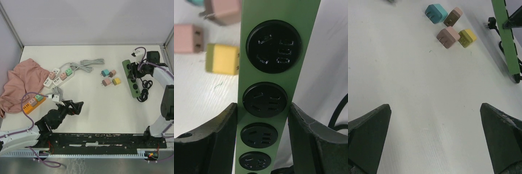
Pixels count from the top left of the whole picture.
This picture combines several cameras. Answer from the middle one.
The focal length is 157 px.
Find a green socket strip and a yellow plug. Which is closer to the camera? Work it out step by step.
Green socket strip: at (279, 14), depth ≈ 9.5 cm
Yellow plug: at (222, 63), depth ≈ 21.2 cm
Comparison: 9.5 < 21.2
Closer to the camera: green socket strip
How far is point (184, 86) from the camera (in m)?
0.260
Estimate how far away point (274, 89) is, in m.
0.122
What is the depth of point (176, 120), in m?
0.273
